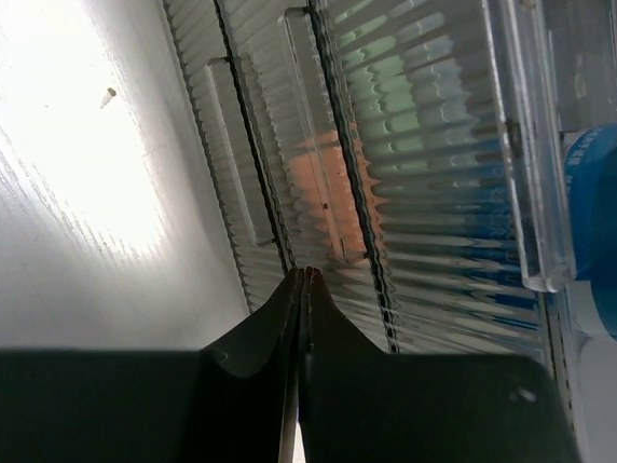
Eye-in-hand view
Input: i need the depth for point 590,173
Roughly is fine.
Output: approx. 103mm
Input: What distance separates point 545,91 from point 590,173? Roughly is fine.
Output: approx. 50mm
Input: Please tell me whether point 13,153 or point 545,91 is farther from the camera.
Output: point 13,153
